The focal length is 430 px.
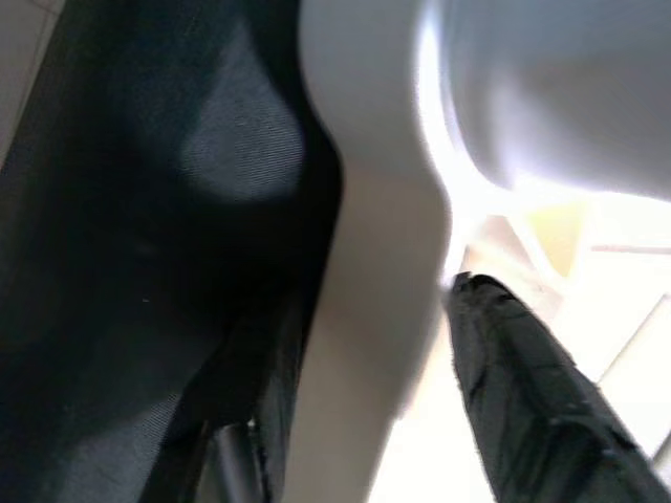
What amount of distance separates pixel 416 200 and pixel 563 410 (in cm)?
4.1

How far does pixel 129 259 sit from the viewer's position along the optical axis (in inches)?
3.43

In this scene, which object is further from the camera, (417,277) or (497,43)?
(417,277)

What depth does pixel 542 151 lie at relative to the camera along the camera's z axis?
0.221 ft

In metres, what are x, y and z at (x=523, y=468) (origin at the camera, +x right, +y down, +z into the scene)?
(0.029, 0.035, 0.066)

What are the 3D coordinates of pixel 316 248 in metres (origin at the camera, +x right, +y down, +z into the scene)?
(-0.005, 0.001, 0.104)

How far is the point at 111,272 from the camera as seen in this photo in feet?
0.285

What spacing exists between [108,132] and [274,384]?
54mm

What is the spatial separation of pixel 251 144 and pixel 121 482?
0.085 m

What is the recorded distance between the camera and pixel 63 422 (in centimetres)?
9.0

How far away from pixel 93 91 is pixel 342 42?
4.5 centimetres

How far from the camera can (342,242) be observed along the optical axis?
9.9 cm

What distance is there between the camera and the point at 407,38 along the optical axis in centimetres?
6.5

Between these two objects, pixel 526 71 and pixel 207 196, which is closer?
pixel 526 71

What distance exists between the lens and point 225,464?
0.061 metres

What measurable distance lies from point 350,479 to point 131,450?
5.2cm

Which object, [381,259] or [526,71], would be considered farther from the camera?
[381,259]

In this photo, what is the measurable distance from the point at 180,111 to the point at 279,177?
0.95 inches

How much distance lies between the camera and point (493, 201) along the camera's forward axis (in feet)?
0.262

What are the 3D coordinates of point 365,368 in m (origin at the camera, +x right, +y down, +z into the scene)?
(0.007, 0.028, 0.096)

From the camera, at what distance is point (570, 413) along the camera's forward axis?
61mm
